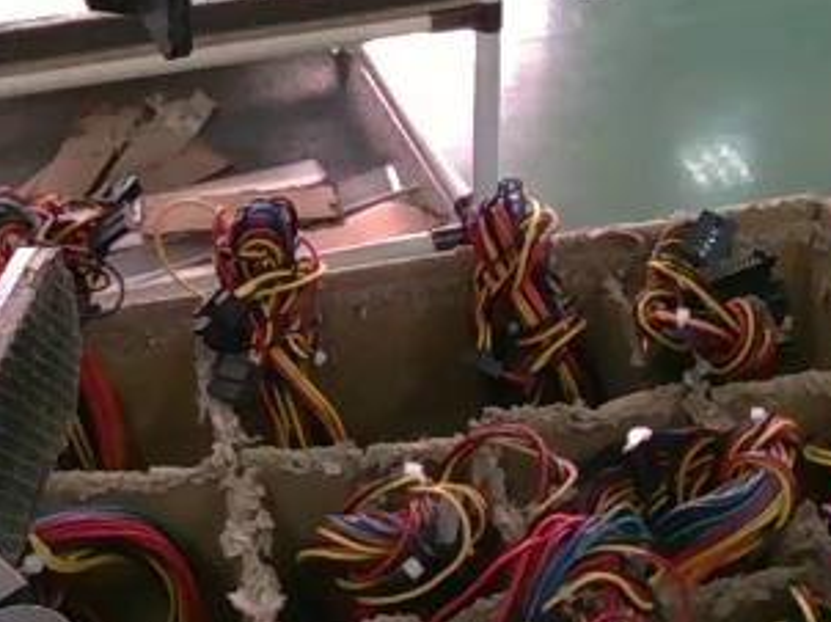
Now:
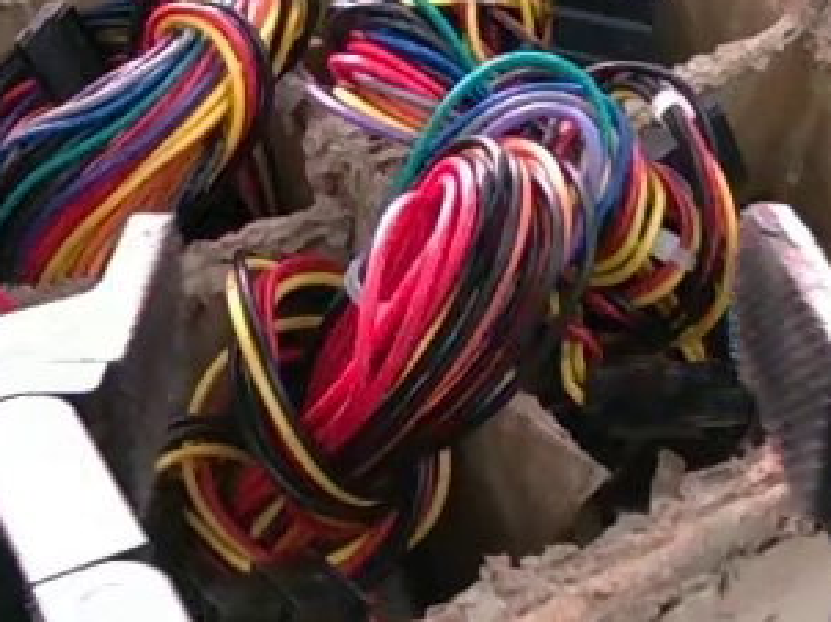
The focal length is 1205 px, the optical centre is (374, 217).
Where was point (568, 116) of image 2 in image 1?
out of view
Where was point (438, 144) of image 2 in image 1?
out of view
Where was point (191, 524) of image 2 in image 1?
out of view
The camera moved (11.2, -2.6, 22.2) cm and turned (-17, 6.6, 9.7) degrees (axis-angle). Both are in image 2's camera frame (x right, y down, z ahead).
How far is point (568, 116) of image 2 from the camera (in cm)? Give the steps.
Same point in image 1: out of view, so can't triangulate
Depth by eye ≈ 16.8 cm
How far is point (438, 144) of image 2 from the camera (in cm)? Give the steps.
Same point in image 1: out of view, so can't triangulate
Depth by eye ≈ 16.5 cm
